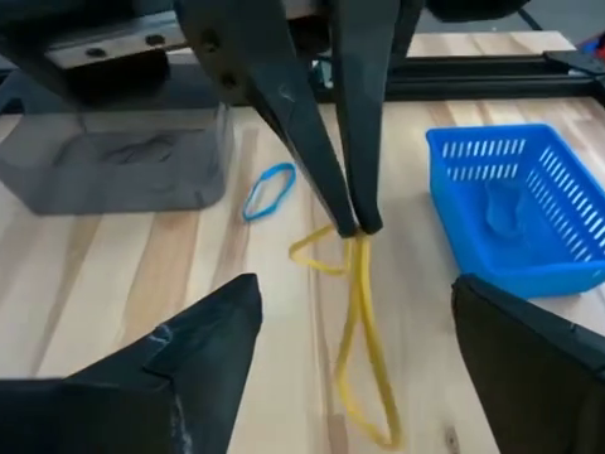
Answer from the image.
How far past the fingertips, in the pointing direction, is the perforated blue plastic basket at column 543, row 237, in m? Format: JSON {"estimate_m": 0.217}
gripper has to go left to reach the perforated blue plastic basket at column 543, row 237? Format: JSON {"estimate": false}
